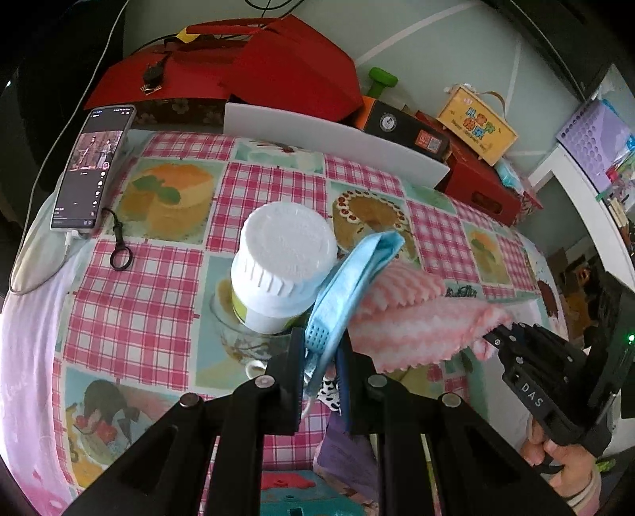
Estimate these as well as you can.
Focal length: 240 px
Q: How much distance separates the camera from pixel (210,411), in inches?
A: Maybe 2.6 in.
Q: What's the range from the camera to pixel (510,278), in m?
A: Estimated at 0.355 m.
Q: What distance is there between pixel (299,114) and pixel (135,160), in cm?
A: Estimated: 23.8 cm.
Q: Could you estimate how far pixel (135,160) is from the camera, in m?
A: Somewhere near 0.218 m.
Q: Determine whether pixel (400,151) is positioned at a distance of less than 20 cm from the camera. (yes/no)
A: no
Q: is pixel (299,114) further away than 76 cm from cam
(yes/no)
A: no
